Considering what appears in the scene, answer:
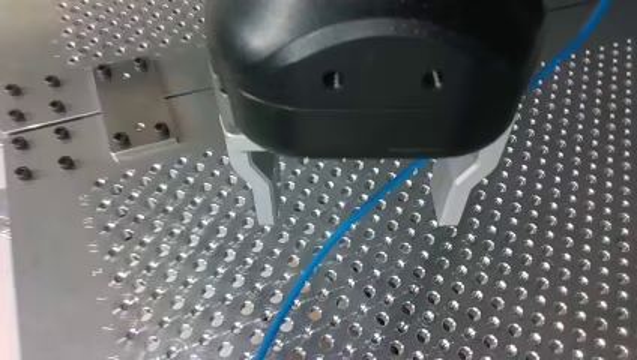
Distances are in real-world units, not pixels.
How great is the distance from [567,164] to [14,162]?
0.44m

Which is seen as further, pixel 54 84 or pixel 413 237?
pixel 54 84

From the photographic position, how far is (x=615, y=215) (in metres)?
0.37

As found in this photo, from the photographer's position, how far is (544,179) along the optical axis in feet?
1.24

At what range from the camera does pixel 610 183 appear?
384mm

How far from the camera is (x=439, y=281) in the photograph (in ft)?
1.06

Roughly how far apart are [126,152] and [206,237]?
0.10 metres

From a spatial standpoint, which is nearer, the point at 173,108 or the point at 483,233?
the point at 483,233

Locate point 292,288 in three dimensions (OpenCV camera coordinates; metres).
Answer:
(-0.021, 0.064, 0.308)

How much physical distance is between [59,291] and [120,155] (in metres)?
0.11

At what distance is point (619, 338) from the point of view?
1.019 feet

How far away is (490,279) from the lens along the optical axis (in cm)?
32.5

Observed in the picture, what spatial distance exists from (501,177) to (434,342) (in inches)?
6.06

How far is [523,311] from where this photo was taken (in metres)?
0.32

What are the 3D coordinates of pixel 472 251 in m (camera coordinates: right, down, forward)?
(0.109, 0.042, 0.336)

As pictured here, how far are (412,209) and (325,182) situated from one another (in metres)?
0.07

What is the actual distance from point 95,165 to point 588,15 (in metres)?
0.53

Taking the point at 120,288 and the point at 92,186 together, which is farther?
the point at 92,186

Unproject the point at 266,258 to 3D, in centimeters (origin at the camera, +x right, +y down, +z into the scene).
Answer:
(-4.0, 4.5, 31.8)

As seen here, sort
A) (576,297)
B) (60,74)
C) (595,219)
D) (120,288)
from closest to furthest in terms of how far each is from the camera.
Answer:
(120,288), (576,297), (595,219), (60,74)

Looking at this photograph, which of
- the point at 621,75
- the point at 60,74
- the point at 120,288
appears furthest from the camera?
the point at 621,75

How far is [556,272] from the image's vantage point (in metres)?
0.33

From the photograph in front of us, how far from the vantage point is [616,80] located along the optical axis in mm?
456
